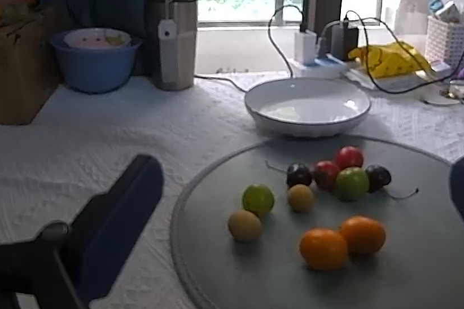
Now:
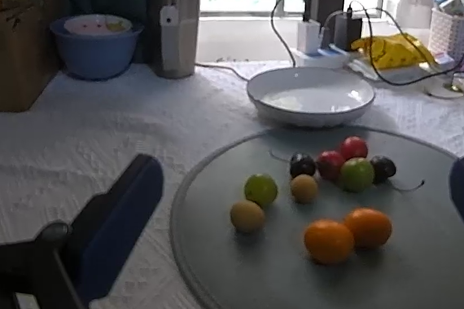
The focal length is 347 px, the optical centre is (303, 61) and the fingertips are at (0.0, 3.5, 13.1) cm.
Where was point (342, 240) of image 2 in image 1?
[336, 248]
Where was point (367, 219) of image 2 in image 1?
[361, 227]
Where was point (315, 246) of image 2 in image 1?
[311, 254]
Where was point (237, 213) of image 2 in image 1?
[235, 223]
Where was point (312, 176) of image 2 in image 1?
[308, 185]
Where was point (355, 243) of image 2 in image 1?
[349, 250]
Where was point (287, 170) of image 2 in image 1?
[284, 180]
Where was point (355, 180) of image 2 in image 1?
[350, 189]
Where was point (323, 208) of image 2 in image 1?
[319, 217]
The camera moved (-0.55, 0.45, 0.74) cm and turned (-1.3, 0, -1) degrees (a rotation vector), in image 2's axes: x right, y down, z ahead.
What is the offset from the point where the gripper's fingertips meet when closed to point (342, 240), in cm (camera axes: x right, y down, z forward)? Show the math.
Match in image 1: (336, 248)
Lens distortion: significant, but it mostly cancels in the depth
With the camera's turn undone = (336, 248) rotated by (1.3, 0, 1) degrees = (332, 238)
Disparity in x = 332 - 342 = -10 px
Pixels from centre = 332 - 303 = 29 px
Depth = (focal length * move right - pixels from centre * move ahead) / disparity = (347 * (-0.55) - 29 * 0.74) / (-10) = (-190.85 - 21.46) / (-10) = -212.31 / (-10) = 21.2 cm
Right of the camera: about 2.7 cm
Down from the camera: about 12.2 cm
Offset = (right, down, depth) - fingertips = (2.7, 12.2, 21.2) - (0.0, 3.5, 13.1) = (2.7, 8.7, 8.1) cm
Is that point where the fingertips would close? no
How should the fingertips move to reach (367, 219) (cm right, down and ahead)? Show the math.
Match in image 1: (361, 227)
Lens distortion: too large to triangulate
Depth: about 23.9 cm
Right of the camera: about 4.8 cm
Down from the camera: about 11.9 cm
Offset = (right, down, depth) - fingertips = (4.8, 11.9, 23.9) - (0.0, 3.5, 13.1) = (4.8, 8.4, 10.8) cm
Is that point where the fingertips would close? no
